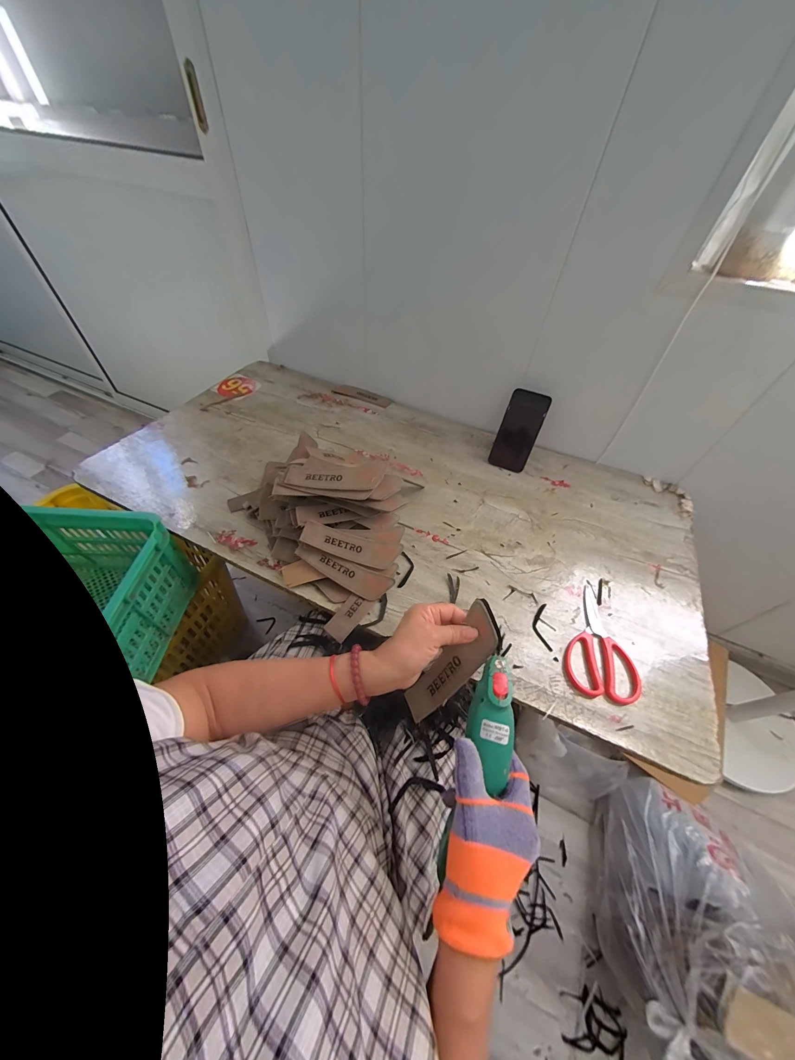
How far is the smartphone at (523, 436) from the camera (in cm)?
75.2
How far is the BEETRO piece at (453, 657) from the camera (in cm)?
38.9
